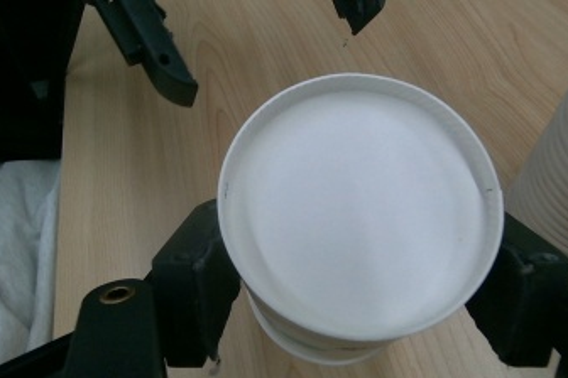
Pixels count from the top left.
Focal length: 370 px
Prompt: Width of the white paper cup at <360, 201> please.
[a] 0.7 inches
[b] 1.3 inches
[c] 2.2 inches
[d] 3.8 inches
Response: [c]

